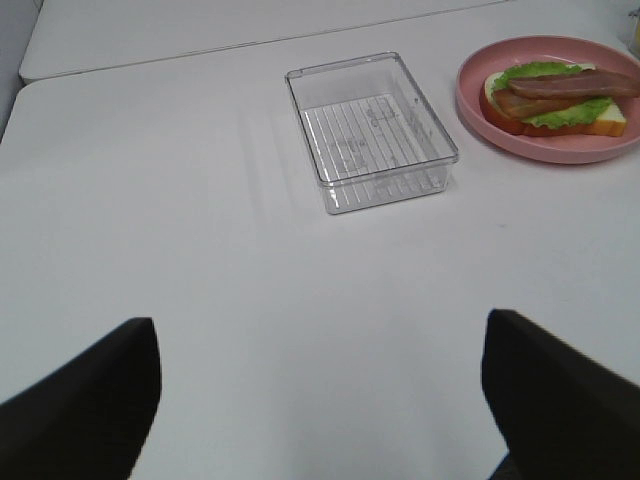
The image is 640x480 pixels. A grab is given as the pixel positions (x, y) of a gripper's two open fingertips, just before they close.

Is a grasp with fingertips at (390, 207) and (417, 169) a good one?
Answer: No

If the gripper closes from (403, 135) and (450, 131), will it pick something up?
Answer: Yes

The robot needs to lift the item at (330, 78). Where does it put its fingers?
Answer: [[396, 121], [433, 105]]

